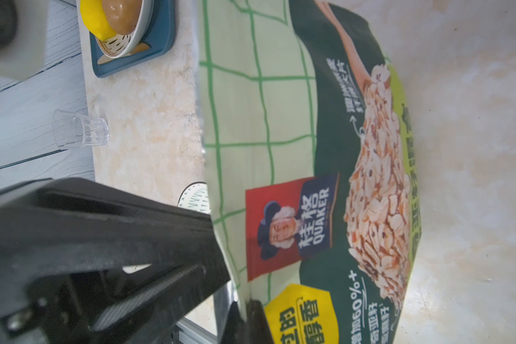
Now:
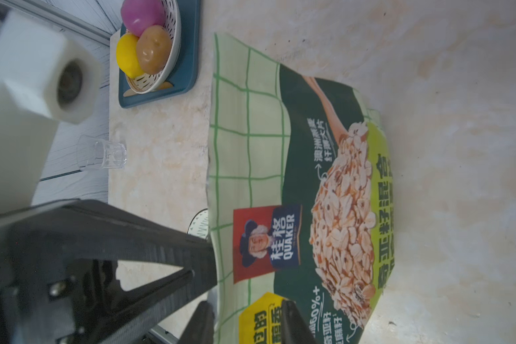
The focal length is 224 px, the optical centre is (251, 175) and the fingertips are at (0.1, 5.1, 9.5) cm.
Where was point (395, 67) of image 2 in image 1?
[406, 1]
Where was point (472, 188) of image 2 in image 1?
[493, 141]
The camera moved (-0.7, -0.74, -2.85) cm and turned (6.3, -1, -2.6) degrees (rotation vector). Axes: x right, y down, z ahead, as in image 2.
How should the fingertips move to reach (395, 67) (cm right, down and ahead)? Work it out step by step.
Match in image 1: (406, 1)
Lens distortion: small, but non-square pixels can throw off triangulation
Depth: about 24.0 cm
Right of the camera: about 15.5 cm
Down from the camera: about -10.9 cm
Offset = (right, down, depth) - fingertips = (15.5, -10.9, 24.0) - (0.1, 5.1, 9.5) = (15.4, -16.0, 14.5) cm
If I closed now, would that point be between the fingertips? no
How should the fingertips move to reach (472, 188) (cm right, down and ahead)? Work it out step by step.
Match in image 1: (493, 141)
Lens distortion: small
Corrected for the turn = (493, 141) rotated by (-6.3, 1, 2.6) degrees = (500, 177)
Shift in x = 500 - 472 = 28 px
Pixels from centre = 500 - 251 = 249 px
Depth = (focal length * move right - pixels from centre * move ahead) / shift = (224 * (-0.7) - 249 * (-2.85)) / 28 = (-156.8 - (-709.65)) / 28 = 552.85 / 28 = 19.7 cm
Right of the camera: about 19.6 cm
Down from the camera: about 1.0 cm
Offset = (right, down, depth) - fingertips = (19.6, 1.0, 19.7) - (0.1, 5.1, 9.5) = (19.5, -4.1, 10.2) cm
If I closed now, would that point be between the fingertips? no
